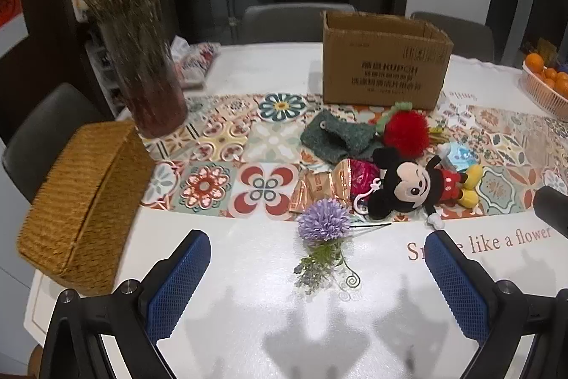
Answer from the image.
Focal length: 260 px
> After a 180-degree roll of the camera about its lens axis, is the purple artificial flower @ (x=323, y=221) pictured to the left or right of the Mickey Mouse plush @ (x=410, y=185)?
Right
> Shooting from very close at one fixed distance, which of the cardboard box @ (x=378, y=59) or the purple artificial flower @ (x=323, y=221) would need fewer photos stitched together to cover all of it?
The purple artificial flower
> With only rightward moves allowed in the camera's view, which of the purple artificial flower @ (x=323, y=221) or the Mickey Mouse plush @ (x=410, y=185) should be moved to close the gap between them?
The purple artificial flower
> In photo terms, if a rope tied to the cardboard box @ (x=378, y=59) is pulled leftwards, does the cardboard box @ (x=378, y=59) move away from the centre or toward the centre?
Toward the centre
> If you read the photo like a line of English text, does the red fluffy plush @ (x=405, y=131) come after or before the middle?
After
